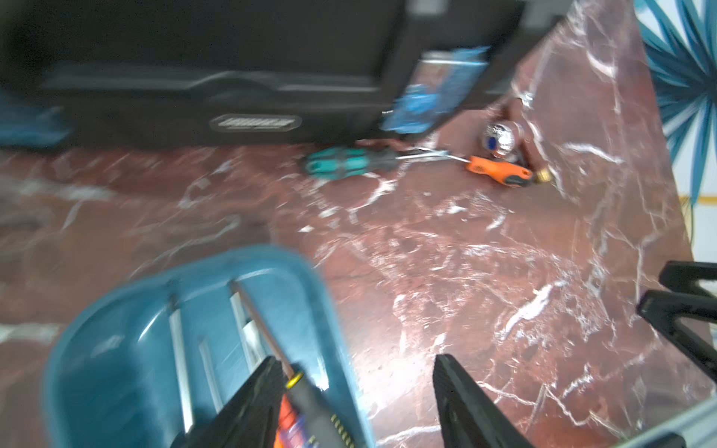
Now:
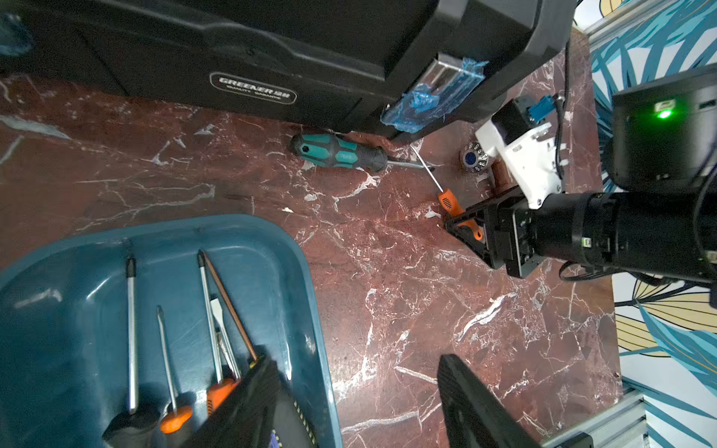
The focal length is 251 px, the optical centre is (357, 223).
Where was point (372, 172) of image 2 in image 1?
[385, 175]
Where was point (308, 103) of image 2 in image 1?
[308, 125]
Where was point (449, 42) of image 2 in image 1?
[435, 37]
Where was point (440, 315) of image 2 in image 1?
[478, 314]
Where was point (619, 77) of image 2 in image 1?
[674, 10]
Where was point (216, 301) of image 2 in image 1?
[250, 325]
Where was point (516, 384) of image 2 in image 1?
[577, 381]
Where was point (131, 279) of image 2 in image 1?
[174, 314]
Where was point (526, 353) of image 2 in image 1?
[585, 346]
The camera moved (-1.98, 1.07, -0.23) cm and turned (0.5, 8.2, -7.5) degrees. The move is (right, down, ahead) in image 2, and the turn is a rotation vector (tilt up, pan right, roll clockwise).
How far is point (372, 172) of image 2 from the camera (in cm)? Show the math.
In image 1: (385, 175)
Lens distortion: small
Without the rotation = (385, 175) rotated by (-0.5, -8.2, 7.5) degrees = (355, 179)
Shift in x = 355 - 372 = -17 px
Pixels from centre = 355 - 357 = -2 px
Depth = (focal length * move right - pixels from centre * move ahead) / shift = (251 * (-1.98) - (-2) * (-0.23)) / (-17) = (-496.98 - 0.46) / (-17) = -497.44 / (-17) = 29.3 cm
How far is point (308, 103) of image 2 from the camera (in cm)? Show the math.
In image 1: (308, 125)
Lens distortion: small, but non-square pixels can throw off triangulation
Depth by eye ≈ 21.0 cm
